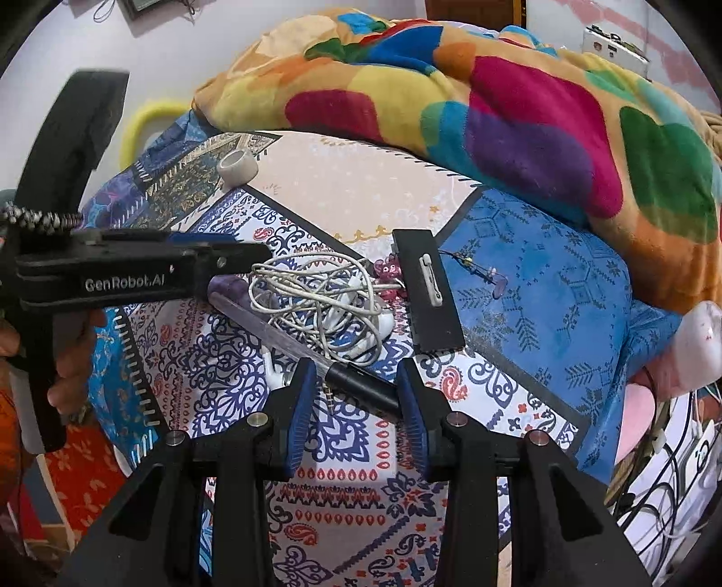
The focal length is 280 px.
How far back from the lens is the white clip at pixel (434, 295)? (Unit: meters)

around 0.136 metres

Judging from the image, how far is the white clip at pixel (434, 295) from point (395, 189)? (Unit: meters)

around 0.094 metres

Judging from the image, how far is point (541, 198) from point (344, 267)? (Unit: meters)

around 0.173 metres

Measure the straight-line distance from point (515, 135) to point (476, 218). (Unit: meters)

around 0.104 metres

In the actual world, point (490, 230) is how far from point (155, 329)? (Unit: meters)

around 0.254 metres

